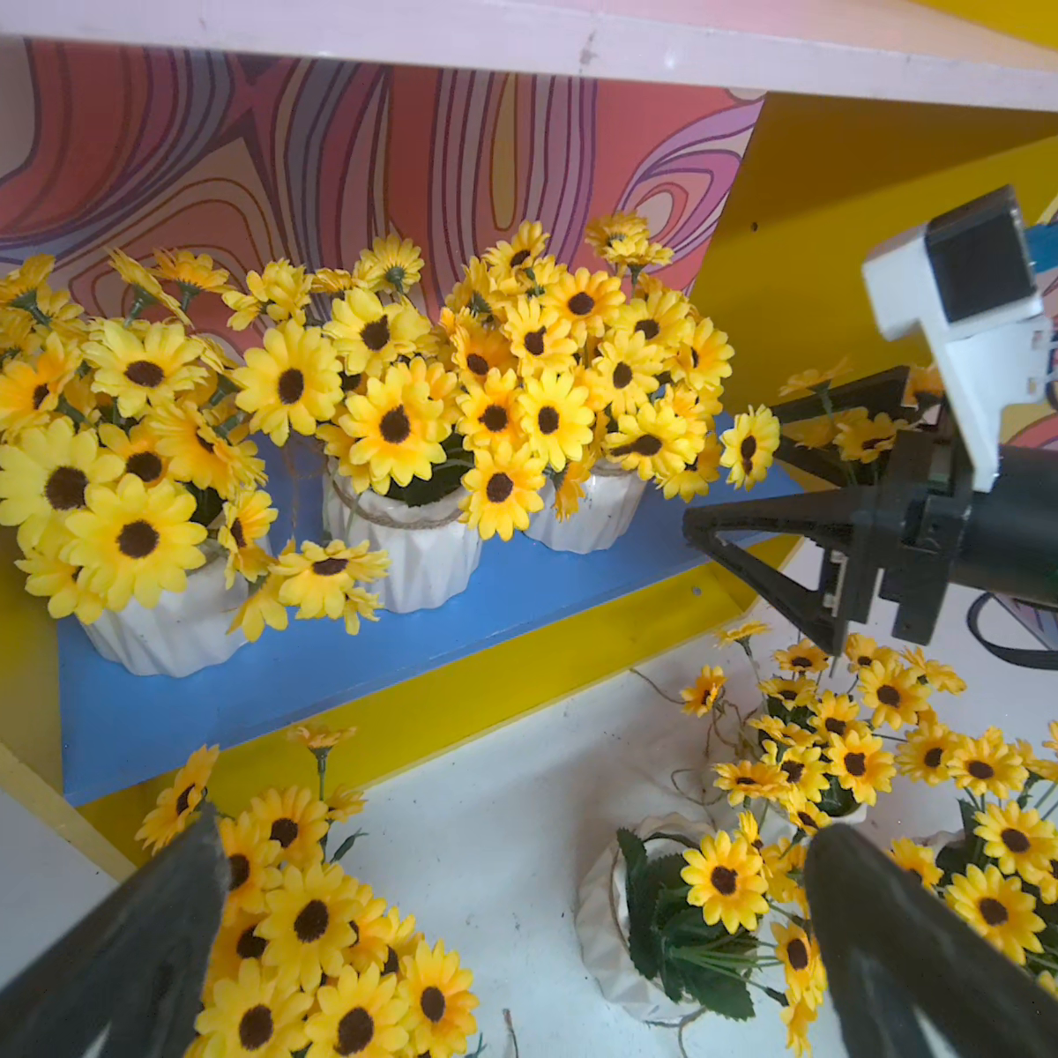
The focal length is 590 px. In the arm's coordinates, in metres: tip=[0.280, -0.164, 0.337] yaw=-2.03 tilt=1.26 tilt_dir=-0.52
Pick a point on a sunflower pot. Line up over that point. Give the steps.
Sunflower pot: at (599, 523)
Spot straight below the gripper: (422, 1026)
Gap right in the picture ≈ 0.082 m
Gap up in the picture ≈ 0.225 m
Picture right, in the arm's axes = (cos(yaw), sin(yaw)) = (cos(-2.03), sin(-2.03)) = (-0.443, -0.896)
Picture up, in the arm's axes = (-sin(yaw), cos(yaw)) = (0.896, -0.443)
Move = gap right × picture right + gap up × picture up = 0.082 × (-0.443, -0.896) + 0.225 × (0.896, -0.443) = (0.165, -0.173) m
Goal = tip + move = (0.280, -0.164) + (0.165, -0.173) = (0.445, -0.337) m
Distance to move = √(0.165² + (-0.173)²) = 0.239 m
Lined up to begin with (within 0.02 m)? 0.239 ≥ 0.02, so no
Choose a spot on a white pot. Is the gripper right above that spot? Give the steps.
White pot: at (434, 545)
Spot straight below the gripper: (422, 1026)
Gap right in the picture ≈ -0.017 m (as if seen from straight overhead; perspective puts the point's pixel right of the landing spot)
Gap up in the picture ≈ 0.171 m
Picture right, in the arm's axes = (cos(yaw), sin(yaw)) = (cos(-2.03), sin(-2.03)) = (-0.443, -0.896)
Picture up, in the arm's axes = (-sin(yaw), cos(yaw)) = (0.896, -0.443)
Move = gap right × picture right + gap up × picture up = -0.017 × (-0.443, -0.896) + 0.171 × (0.896, -0.443) = (0.161, -0.061) m
Goal = tip + move = (0.280, -0.164) + (0.161, -0.061) = (0.441, -0.225) m
Distance to move = √(0.161² + (-0.061)²) = 0.172 m
Lined up (within 0.02 m)? 0.172 ≥ 0.02, so no
